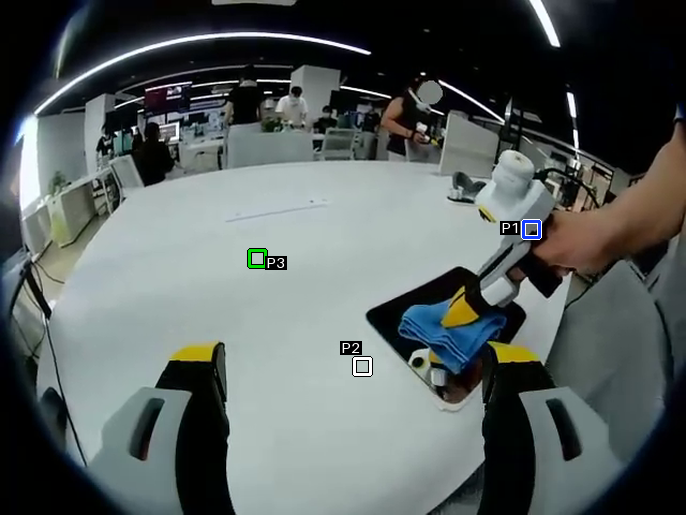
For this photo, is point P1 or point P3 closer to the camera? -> point P1
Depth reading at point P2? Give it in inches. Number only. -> 8.7
